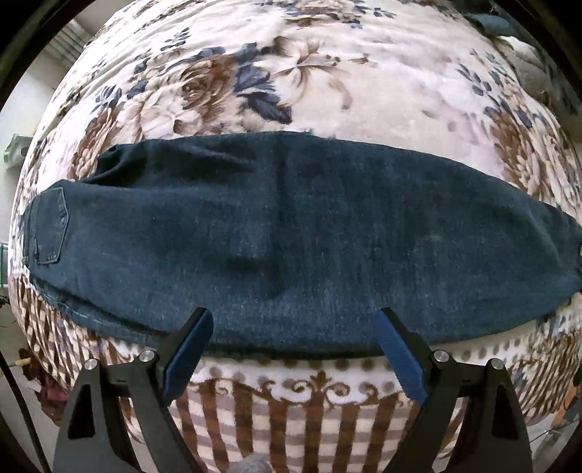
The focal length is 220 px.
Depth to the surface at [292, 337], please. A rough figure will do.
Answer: Approximately 5 inches
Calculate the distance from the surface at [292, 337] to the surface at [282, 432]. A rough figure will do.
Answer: Approximately 4 inches
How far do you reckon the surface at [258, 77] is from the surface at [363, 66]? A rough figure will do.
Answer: Approximately 4 inches
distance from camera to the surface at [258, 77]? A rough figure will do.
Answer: Approximately 7 inches
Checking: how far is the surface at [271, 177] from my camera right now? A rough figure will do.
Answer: Approximately 6 inches
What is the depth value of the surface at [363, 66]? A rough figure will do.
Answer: Approximately 7 inches
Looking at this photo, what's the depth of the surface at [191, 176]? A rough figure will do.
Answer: Approximately 6 inches
